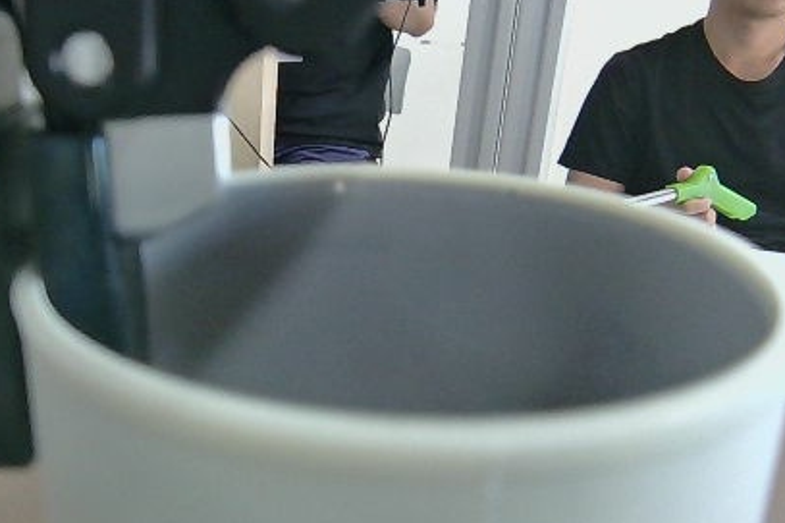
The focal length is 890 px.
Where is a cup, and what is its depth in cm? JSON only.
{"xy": [442, 446], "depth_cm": 7.5}
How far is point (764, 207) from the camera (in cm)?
142.6
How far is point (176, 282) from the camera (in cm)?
14.3
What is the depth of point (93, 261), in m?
0.10
